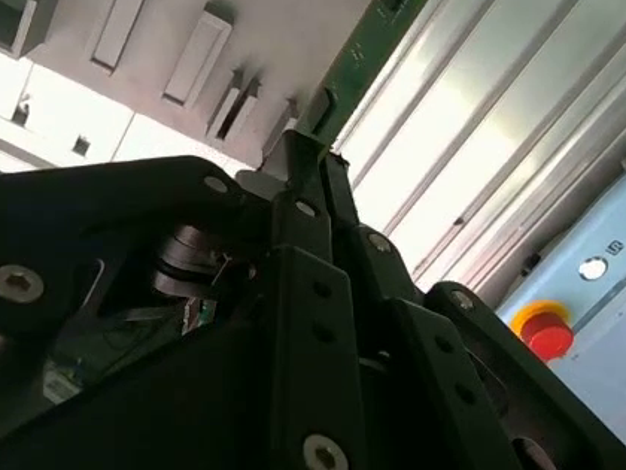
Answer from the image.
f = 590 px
(1) What is the depth value of the surface at (198,102)? Give it in cm. Reply in plain English.
Solution: About 33.4 centimetres.
(2) What is the depth value of the surface at (117,285)? Give it in cm. Reply in plain English.
Solution: About 10.2 centimetres.
(3) What is the depth value of the surface at (571,218)? Give it in cm. Reply in plain English.
Solution: About 40.4 centimetres.
